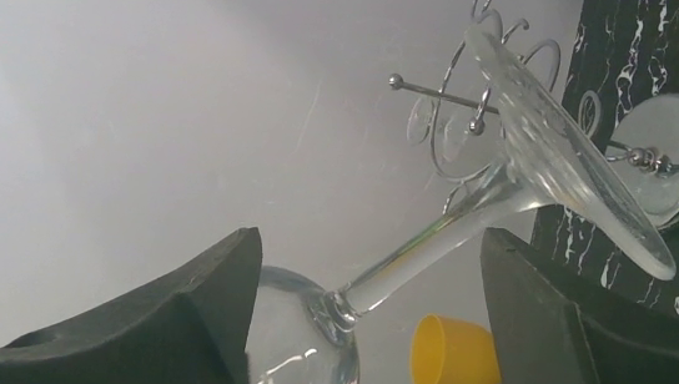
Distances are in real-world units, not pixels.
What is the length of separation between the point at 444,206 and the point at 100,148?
1.465 ft

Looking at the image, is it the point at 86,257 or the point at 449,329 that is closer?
the point at 449,329

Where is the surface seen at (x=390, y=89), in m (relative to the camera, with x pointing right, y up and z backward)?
(0.069, 0.139, -0.724)

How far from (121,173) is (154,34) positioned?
17.0cm

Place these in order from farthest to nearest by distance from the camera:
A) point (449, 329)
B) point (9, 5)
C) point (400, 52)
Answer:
point (400, 52) > point (9, 5) > point (449, 329)

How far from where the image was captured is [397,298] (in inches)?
29.62

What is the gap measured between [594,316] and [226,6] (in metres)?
0.660

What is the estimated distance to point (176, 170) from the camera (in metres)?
0.671

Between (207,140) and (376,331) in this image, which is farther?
(376,331)

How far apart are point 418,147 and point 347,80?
13.5 cm

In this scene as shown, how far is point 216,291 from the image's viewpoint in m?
0.110

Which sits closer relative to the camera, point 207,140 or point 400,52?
point 207,140

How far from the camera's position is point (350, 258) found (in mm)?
731

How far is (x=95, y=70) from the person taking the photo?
641 mm

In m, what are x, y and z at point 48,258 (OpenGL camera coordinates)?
(-0.334, -0.076, -0.649)

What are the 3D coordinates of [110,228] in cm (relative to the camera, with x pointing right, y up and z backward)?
(-26.9, -4.3, -66.1)

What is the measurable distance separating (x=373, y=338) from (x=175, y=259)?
11.12 inches

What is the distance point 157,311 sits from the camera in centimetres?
8.9

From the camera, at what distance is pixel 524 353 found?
0.104m

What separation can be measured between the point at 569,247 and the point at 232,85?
45.7cm

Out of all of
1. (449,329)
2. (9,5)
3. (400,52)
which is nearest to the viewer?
(449,329)

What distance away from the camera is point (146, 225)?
669 mm

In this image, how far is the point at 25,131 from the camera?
0.632 meters
